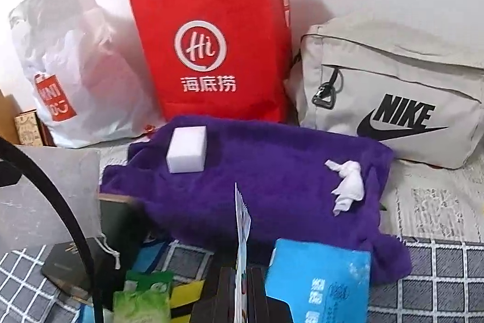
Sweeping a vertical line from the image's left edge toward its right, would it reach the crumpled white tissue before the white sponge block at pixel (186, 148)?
No.
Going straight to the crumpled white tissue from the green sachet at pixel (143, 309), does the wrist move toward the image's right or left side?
Right.
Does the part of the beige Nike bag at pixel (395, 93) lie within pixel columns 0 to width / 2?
No.
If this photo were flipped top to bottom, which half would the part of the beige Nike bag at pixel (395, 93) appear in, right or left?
Right.
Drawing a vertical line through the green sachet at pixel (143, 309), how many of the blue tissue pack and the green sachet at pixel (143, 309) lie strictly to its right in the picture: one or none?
One.
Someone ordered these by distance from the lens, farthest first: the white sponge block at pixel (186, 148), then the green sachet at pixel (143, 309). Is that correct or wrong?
Correct.
